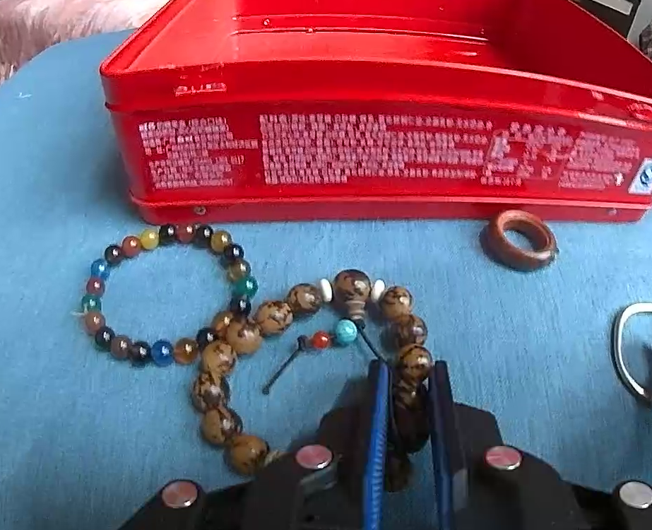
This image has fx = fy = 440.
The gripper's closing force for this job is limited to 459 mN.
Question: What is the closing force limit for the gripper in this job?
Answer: 459 mN

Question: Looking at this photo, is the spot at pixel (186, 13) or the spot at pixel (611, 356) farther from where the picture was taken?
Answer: The spot at pixel (186, 13)

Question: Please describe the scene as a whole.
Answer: An open red box with pale printed text on its side rests on a blue cloth surface. In front of it lie a small multicoloured bead bracelet, a string of larger brown patterned beads, and a brown ring, with part of a shiny metal ring at the right edge. Dark gripper jaws reach in from the bottom, around part of the brown bead string.

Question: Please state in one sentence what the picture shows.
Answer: The picture shows a gripper reaching towards beaded jewellery on a blue cloth in front of an open red box.

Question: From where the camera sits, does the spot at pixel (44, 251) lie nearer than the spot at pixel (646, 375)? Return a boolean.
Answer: False

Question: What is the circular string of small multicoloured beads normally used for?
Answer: Being worn as jewellery

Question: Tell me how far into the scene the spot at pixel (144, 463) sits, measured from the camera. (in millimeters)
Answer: 109 millimeters

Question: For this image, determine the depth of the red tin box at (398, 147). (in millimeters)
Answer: 145 millimeters

